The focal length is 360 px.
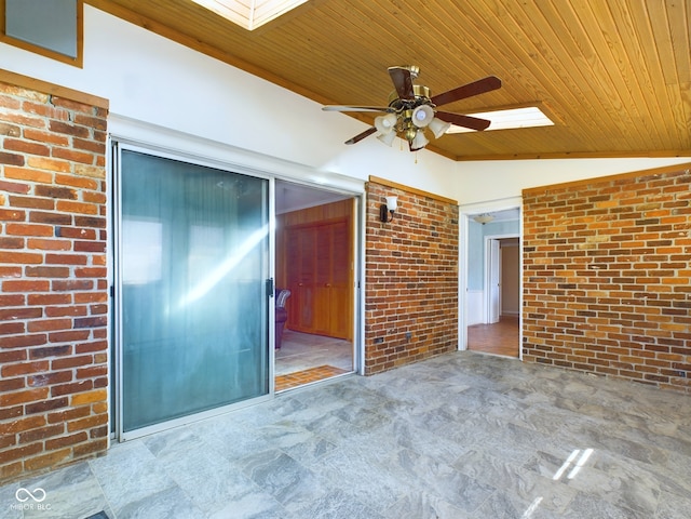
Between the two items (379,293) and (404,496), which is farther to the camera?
(379,293)

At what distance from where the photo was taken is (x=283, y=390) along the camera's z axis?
3.36 metres

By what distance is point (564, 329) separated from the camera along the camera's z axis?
434 cm

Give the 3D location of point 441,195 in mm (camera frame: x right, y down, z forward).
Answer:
(1332, -895, 5000)

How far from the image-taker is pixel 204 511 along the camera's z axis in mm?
1739

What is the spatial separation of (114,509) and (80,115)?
7.13ft

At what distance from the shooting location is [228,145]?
2.86 meters

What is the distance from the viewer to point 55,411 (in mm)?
2059

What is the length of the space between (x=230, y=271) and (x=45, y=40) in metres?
1.79

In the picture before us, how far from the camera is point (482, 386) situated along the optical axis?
362 cm

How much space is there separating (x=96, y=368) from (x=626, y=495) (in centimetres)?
308

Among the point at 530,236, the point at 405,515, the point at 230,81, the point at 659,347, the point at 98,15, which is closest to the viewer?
the point at 405,515

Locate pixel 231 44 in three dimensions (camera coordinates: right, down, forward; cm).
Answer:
(-85, -160, 267)

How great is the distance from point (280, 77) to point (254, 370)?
2561 mm

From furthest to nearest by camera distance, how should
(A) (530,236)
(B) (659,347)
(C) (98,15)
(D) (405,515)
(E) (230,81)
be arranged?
1. (A) (530,236)
2. (B) (659,347)
3. (E) (230,81)
4. (C) (98,15)
5. (D) (405,515)

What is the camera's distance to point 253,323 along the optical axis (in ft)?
10.2

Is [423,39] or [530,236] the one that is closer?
[423,39]

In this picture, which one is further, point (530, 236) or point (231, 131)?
point (530, 236)

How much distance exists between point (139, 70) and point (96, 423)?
2286 millimetres

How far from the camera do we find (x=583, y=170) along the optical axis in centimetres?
421

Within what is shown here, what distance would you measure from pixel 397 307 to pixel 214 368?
2235mm

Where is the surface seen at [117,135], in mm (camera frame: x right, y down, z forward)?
(-1493, -808, 2346)

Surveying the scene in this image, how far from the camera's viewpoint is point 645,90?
2480 mm
